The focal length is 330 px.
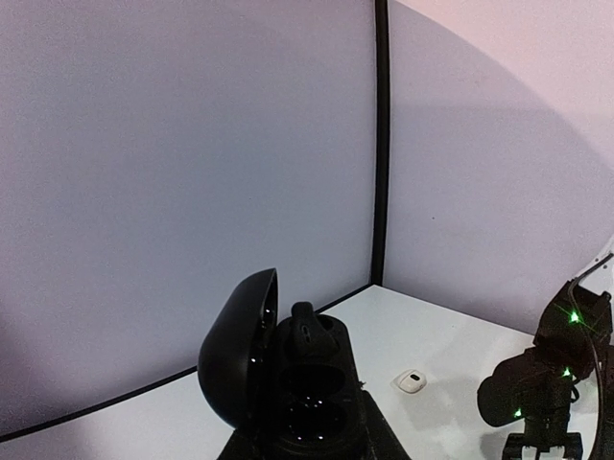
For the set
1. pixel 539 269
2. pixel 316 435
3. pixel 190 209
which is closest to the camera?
pixel 316 435

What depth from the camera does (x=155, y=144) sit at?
51.3 cm

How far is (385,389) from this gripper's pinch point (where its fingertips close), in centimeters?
54.4

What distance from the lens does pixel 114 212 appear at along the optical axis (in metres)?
0.488

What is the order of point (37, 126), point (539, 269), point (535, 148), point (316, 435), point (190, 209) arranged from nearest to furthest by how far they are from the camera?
point (316, 435), point (37, 126), point (190, 209), point (535, 148), point (539, 269)

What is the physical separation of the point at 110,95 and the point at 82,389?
53.1cm

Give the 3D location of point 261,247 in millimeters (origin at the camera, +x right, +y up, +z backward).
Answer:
(-83, -36, -717)

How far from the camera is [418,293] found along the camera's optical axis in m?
0.961

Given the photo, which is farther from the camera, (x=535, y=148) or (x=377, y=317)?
(x=377, y=317)

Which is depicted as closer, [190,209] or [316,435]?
[316,435]

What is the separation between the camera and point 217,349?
0.080m

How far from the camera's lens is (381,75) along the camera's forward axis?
2.877 feet

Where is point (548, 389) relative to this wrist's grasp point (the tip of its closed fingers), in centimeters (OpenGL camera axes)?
(26.5, -11.6, -16.2)

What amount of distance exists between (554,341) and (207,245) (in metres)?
0.585

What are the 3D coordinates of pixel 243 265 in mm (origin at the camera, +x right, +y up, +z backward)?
(-120, -74, -694)

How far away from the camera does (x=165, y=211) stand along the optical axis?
551 mm

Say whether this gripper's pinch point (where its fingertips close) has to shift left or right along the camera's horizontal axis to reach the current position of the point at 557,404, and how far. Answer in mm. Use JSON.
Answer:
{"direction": "right", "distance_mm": 286}

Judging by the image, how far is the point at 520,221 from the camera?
0.693 metres

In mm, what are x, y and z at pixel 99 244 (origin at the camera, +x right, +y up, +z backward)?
(-333, -23, -479)

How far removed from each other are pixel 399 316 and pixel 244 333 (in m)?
0.805

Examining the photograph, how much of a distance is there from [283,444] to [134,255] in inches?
21.41

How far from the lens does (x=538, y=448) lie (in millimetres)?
249

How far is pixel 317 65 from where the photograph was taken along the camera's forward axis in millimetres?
717

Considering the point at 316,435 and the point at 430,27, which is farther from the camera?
the point at 430,27

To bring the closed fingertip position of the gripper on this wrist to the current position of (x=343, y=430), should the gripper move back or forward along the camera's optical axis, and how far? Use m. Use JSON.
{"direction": "back", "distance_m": 0.027}

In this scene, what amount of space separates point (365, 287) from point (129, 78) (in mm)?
878

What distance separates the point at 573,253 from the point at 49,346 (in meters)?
1.111
